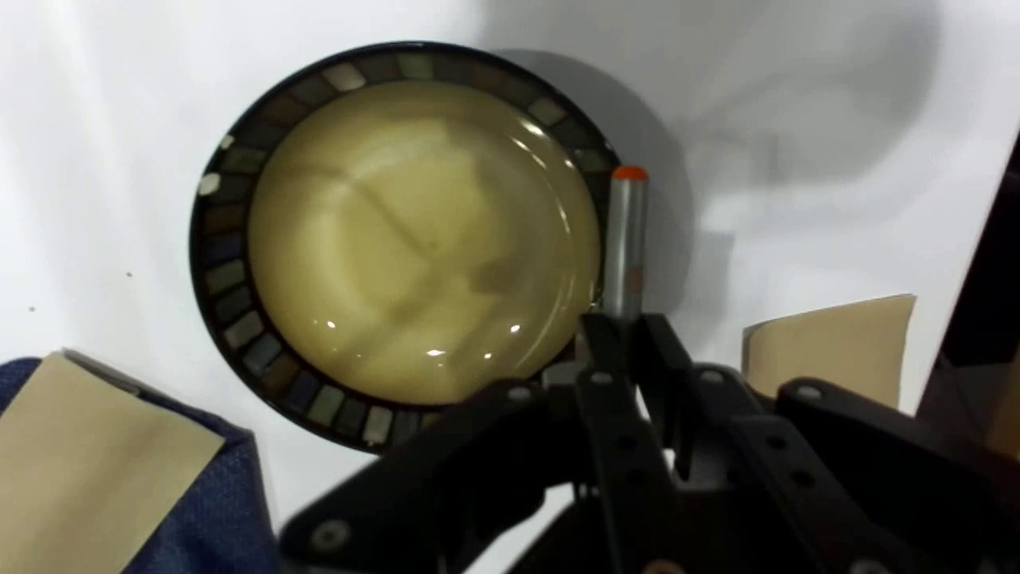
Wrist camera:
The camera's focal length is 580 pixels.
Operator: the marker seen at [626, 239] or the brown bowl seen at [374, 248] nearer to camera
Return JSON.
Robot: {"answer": "marker"}
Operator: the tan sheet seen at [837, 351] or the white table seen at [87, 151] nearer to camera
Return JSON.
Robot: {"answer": "white table"}
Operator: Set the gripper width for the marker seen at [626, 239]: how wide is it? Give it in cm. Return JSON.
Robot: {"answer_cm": 1.1}
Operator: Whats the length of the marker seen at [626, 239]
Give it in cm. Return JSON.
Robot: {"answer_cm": 4.2}
